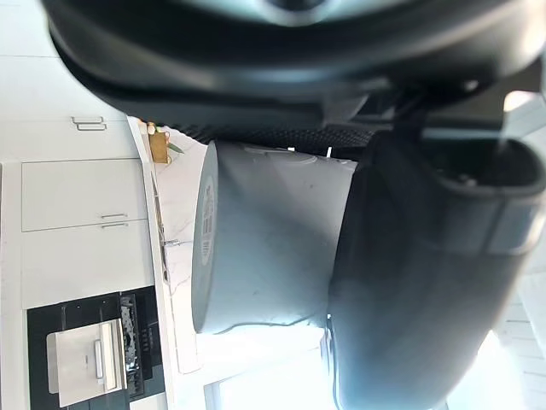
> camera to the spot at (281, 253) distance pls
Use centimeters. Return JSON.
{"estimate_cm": 7.0}
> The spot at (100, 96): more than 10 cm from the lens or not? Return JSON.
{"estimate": false}
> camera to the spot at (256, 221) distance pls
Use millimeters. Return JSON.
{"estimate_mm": 69}
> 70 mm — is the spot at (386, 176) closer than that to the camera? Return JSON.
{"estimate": true}
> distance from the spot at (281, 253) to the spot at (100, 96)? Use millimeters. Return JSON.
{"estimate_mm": 54}
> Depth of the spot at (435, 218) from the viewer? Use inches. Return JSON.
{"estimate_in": 1.7}
